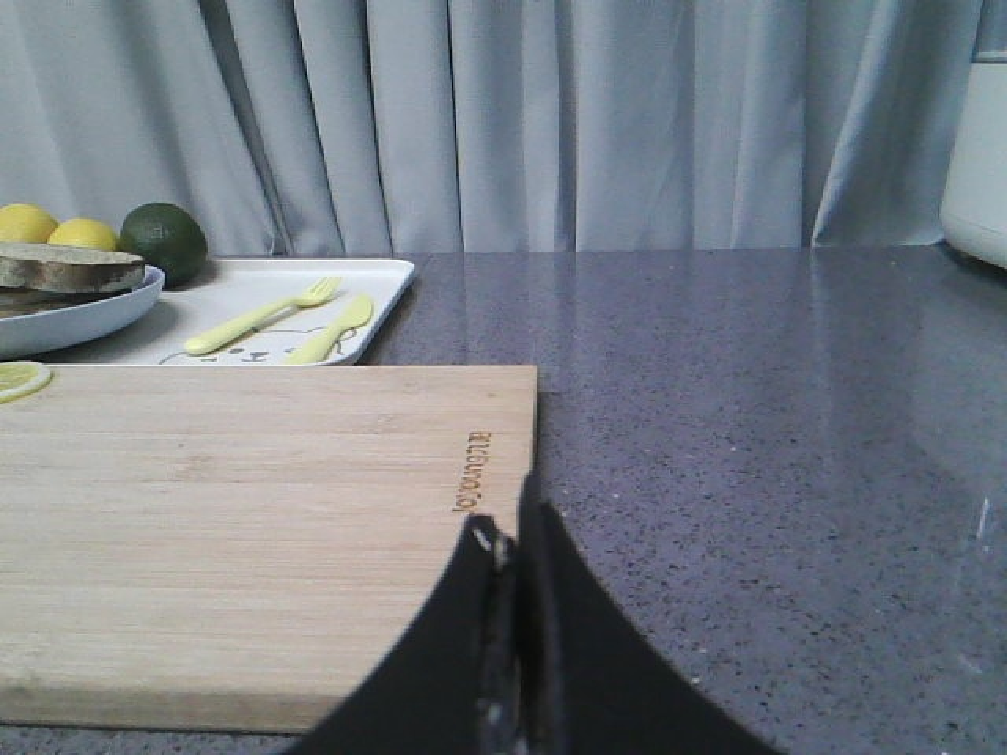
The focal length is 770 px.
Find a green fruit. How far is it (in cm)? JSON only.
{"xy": [165, 239], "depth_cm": 63.9}
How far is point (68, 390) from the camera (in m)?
0.415
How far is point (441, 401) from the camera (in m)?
0.387
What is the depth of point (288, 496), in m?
0.305
